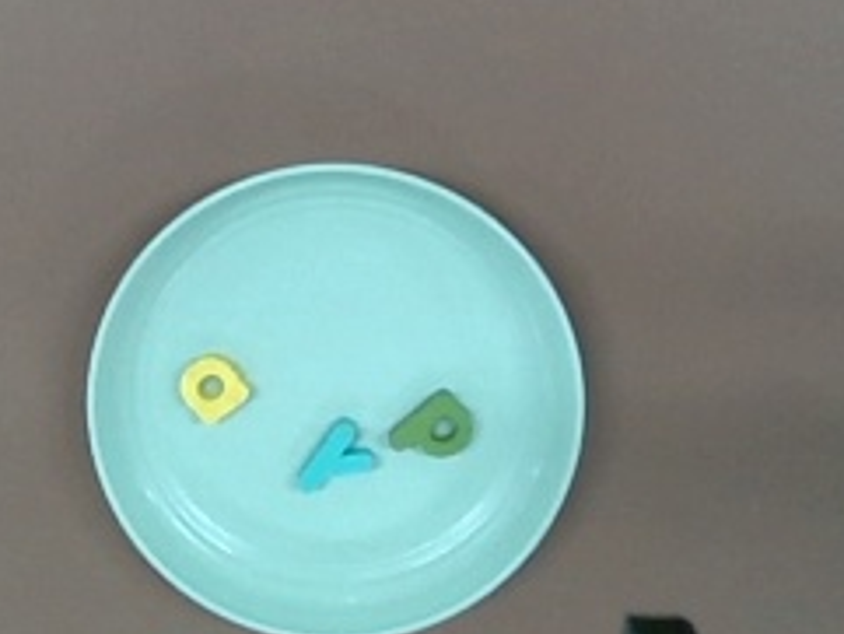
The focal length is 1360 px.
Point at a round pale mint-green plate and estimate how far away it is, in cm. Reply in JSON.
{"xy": [341, 513], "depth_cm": 56.4}
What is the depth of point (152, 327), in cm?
55.2
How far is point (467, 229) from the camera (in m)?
0.535
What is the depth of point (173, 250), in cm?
53.9
